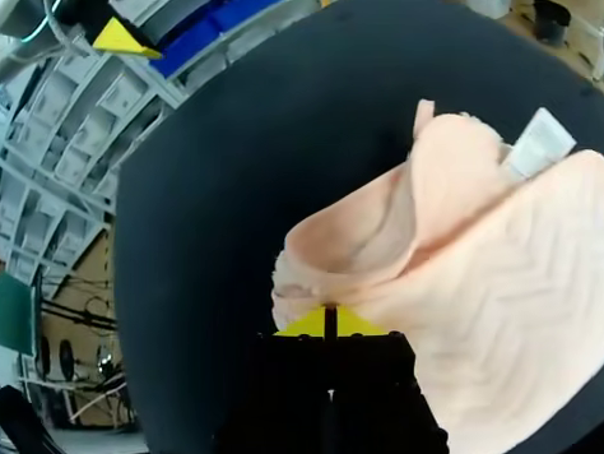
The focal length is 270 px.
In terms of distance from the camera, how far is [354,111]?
246 mm

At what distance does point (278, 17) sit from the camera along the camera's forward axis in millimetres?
1439

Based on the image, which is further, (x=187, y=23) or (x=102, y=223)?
(x=102, y=223)

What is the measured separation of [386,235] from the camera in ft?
0.58

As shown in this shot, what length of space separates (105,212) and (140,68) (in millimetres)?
1328

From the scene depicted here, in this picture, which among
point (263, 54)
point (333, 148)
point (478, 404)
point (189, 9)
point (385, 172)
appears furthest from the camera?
point (189, 9)

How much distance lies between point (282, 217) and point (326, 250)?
0.07m

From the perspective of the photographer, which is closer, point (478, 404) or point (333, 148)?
point (478, 404)

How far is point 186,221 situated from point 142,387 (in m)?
0.23

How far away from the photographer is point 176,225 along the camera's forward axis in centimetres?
31.3

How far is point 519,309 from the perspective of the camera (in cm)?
13.0

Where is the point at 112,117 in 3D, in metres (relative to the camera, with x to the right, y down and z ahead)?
(-1.435, -0.769, 1.507)

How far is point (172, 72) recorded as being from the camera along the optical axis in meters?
1.38

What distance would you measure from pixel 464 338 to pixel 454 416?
5.7cm

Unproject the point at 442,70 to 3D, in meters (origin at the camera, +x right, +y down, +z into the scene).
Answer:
(0.143, -0.164, 0.217)

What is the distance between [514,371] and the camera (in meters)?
0.12

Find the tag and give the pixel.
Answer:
(539, 142)

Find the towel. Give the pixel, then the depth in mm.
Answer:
(520, 283), 135 mm

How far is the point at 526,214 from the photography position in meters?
0.14
